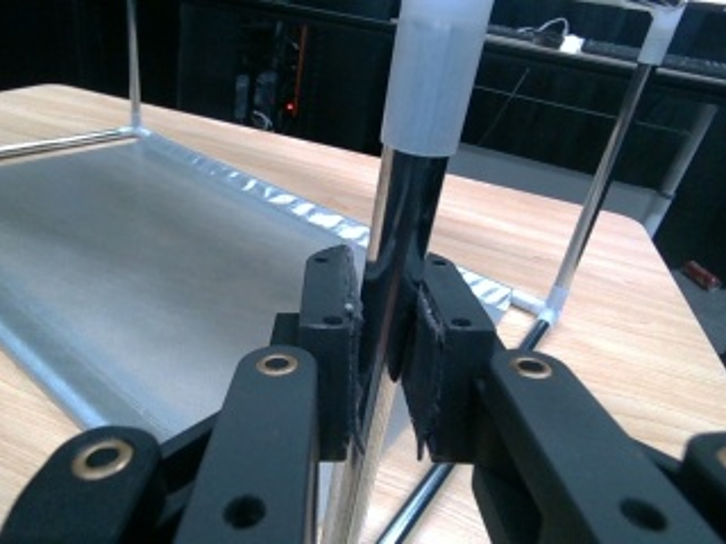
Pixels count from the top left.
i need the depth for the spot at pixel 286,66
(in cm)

200.4

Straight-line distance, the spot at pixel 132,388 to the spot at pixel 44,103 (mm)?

541

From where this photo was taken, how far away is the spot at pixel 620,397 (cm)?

29.2

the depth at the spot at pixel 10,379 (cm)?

22.7

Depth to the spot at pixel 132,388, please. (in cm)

23.5

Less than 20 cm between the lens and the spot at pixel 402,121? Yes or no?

Yes

